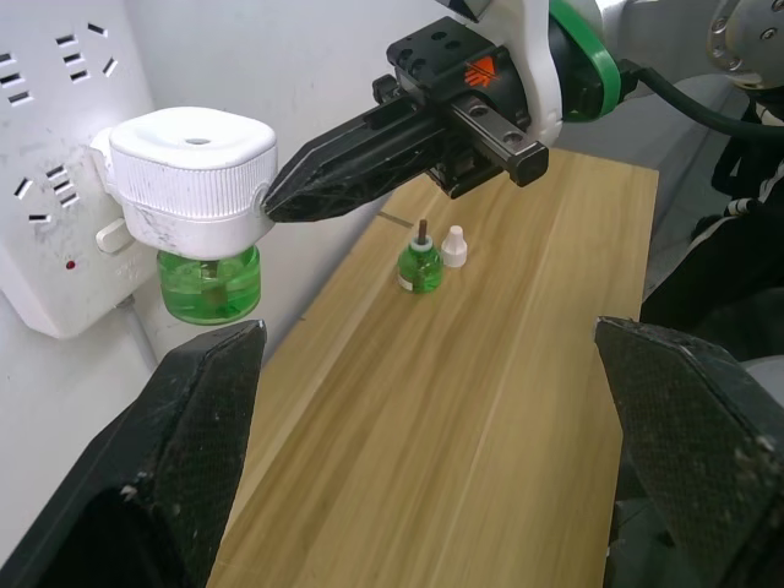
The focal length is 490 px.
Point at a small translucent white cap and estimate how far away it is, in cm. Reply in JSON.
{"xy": [453, 248], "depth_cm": 47.7}
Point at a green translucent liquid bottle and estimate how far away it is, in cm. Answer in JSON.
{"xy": [205, 293], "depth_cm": 20.7}
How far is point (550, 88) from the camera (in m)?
0.19
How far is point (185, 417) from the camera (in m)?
0.07
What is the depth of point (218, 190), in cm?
17.3
